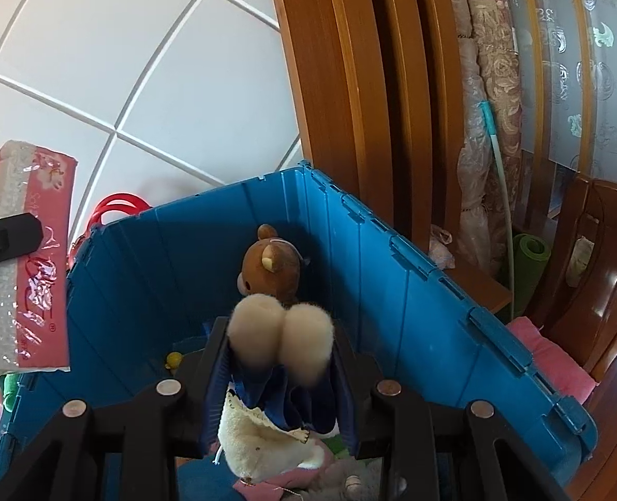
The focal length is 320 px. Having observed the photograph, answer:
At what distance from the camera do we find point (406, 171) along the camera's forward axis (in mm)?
828

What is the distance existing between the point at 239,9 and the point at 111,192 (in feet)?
1.83

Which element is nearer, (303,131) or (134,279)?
(134,279)

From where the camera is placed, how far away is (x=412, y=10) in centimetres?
59.9

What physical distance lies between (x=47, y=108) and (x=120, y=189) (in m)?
0.29

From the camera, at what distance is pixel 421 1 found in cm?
61.2

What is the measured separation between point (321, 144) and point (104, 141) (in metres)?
0.53

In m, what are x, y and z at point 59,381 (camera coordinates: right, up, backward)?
(-0.252, -0.138, -0.234)

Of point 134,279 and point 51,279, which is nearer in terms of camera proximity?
point 51,279

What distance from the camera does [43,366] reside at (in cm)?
10.2

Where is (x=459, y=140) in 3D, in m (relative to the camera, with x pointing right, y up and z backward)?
(0.459, 0.325, -0.841)

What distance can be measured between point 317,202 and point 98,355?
0.39 metres

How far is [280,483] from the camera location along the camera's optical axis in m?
0.26

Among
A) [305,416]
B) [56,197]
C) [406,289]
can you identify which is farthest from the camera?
[406,289]

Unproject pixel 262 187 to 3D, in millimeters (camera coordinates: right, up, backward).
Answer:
(-81, 112, -559)

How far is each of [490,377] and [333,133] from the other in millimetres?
653

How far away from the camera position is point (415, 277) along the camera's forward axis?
0.911 feet

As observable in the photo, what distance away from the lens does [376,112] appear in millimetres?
697

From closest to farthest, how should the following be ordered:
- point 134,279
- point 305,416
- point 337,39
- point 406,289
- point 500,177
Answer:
point 305,416 < point 406,289 < point 134,279 < point 337,39 < point 500,177

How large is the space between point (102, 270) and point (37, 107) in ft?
1.62

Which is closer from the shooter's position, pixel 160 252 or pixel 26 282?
pixel 26 282

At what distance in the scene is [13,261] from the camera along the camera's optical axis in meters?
0.10

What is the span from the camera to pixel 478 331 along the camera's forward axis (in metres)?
0.21
